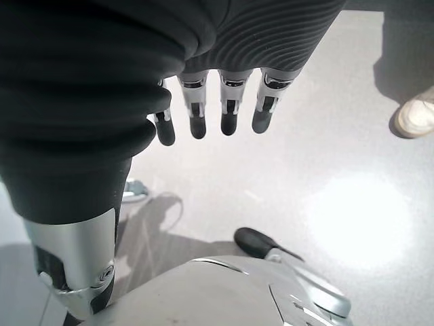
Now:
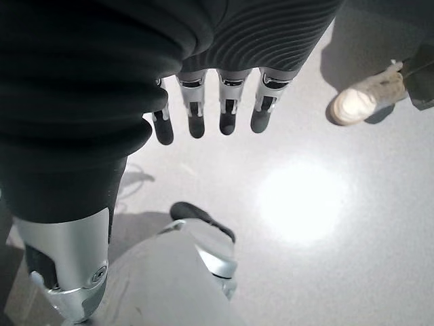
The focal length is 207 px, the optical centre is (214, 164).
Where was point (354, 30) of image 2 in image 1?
[406, 41]
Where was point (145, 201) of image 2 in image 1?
[209, 227]
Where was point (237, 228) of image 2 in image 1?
[305, 254]
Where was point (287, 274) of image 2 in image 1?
[369, 305]
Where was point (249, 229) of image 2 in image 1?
[319, 254]
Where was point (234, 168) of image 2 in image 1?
[295, 191]
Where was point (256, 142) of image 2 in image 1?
[315, 163]
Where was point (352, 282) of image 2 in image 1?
out of view
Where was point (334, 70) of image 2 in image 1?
[391, 83]
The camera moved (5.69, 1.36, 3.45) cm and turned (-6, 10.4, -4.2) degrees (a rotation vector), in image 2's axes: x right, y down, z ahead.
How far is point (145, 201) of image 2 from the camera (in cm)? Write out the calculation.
Same point in image 1: (209, 227)
Lens distortion: small
Without the rotation = (209, 227) rotated by (6, -10.4, 4.2) degrees = (168, 203)
Parallax in x = 168 - 145 = 23 px
Pixels from centre = 168 - 214 = -46 px
Depth = (focal length · move right - pixels from centre · move ahead) / parallax = (207 · 5.69 - (-46) · 3.45) / 23 = (1177.83 - (-158.7)) / 23 = 1336.53 / 23 = 58.1 cm
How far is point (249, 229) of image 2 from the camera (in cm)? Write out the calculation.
Same point in image 1: (319, 254)
Lens distortion: small
Without the rotation = (319, 254) rotated by (6, -10.4, 4.2) degrees = (267, 230)
Parallax in x = 267 - 249 = 18 px
Pixels from centre = 267 - 214 = 53 px
Depth = (focal length · move right - pixels from centre · move ahead) / parallax = (207 · 5.69 - 53 · 3.45) / 18 = (1177.83 - 182.85) / 18 = 994.98 / 18 = 55.3 cm
